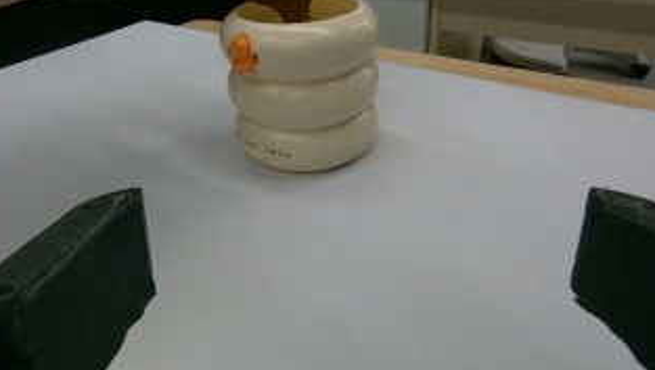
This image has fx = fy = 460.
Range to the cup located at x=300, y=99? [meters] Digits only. 0.274
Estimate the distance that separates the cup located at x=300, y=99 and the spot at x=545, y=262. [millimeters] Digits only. 162
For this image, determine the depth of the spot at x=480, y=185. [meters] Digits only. 0.292
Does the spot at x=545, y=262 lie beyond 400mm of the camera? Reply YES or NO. NO
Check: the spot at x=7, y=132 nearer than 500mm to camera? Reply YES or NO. YES
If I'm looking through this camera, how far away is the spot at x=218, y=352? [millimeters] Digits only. 199
